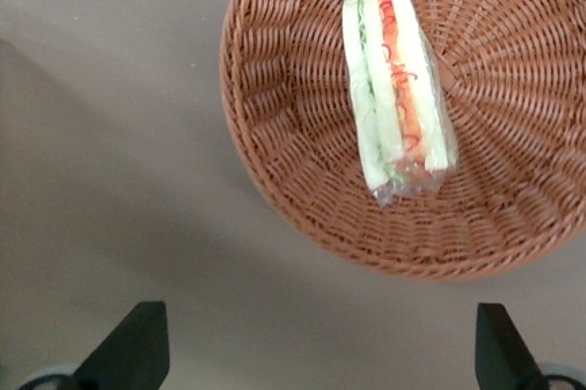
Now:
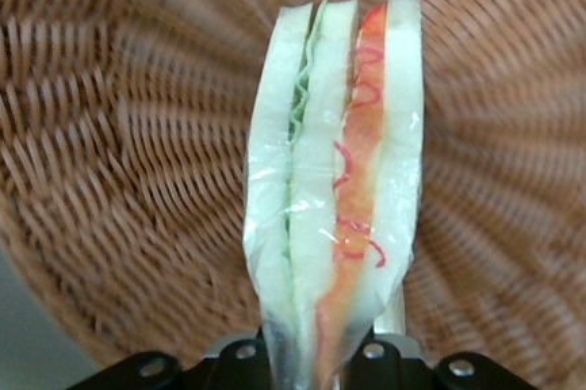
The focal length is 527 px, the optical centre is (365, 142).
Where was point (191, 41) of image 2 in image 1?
[331, 54]
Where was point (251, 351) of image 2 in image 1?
on the gripper
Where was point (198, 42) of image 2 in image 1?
[335, 54]
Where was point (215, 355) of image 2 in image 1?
on the gripper
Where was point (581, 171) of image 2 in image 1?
[571, 72]
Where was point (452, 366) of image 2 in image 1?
on the gripper
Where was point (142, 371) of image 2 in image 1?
on the gripper
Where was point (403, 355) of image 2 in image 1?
on the gripper
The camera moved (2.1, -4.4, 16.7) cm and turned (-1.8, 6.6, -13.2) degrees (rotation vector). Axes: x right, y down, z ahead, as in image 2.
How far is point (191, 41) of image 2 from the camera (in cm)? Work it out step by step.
Match in image 1: (331, 54)
Lens distortion: small
Without the rotation = (331, 54) rotated by (1.8, -6.6, 13.2) degrees = (293, 23)
Disparity in x = 293 − 191 = 102 px
Pixels from centre = 293 − 365 = -72 px
Depth = (focal length × move right − pixels from centre × move ahead) / disparity = (527 × 2.1 − (-72) × 16.7) / 102 = (1106.7 − (-1202.4)) / 102 = 2309.1 / 102 = 22.6 cm
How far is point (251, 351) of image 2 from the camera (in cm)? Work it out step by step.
Match in image 1: it moves with the camera, so can't triangulate
Depth ≈ 11.8 cm
